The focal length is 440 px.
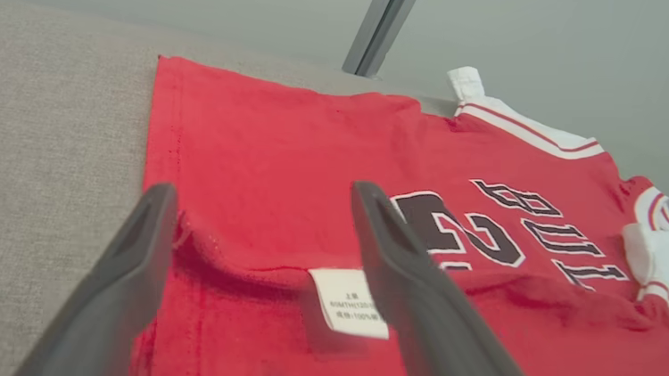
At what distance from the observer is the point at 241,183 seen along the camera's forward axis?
22.1cm

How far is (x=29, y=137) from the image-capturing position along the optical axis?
0.19 metres

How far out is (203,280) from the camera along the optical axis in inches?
6.51

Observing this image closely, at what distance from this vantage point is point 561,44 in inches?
31.02

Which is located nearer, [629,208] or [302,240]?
[302,240]

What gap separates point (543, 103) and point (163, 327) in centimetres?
87.6

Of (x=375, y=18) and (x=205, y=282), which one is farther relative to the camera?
(x=375, y=18)

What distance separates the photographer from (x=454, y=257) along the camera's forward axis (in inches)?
9.13

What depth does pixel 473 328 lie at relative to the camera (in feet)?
0.23

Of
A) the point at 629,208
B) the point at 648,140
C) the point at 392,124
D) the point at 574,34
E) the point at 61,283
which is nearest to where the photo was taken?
the point at 61,283

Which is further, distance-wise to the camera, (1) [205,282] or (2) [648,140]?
(2) [648,140]

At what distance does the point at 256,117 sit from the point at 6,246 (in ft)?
0.53

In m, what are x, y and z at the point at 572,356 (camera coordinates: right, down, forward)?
(0.107, 0.077, 0.218)

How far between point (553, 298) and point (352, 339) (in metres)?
0.11

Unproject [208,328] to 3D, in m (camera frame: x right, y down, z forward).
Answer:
(-0.045, 0.050, 0.155)

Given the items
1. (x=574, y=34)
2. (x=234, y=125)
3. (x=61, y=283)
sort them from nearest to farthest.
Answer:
1. (x=61, y=283)
2. (x=234, y=125)
3. (x=574, y=34)

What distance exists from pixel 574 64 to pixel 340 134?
69.6 cm

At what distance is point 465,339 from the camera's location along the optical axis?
0.227 feet

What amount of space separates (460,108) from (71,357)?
36.5cm

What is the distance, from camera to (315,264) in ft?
0.58

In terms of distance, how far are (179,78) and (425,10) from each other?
1.737ft

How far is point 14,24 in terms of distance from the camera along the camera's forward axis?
26.3cm

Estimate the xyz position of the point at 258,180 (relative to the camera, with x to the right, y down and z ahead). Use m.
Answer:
(-0.040, -0.004, 0.229)
